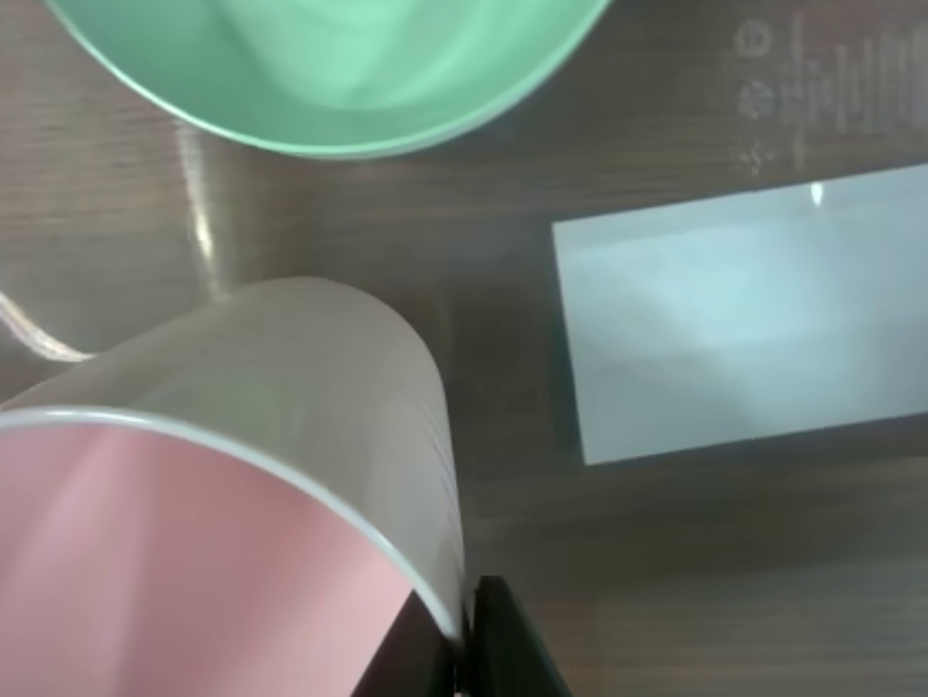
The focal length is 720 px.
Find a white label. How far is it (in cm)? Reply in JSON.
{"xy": [790, 309], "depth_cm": 20.3}
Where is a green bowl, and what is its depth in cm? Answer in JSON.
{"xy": [336, 23], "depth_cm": 17.3}
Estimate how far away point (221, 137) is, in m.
0.196
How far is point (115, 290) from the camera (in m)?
0.206
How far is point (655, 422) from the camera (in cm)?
21.0
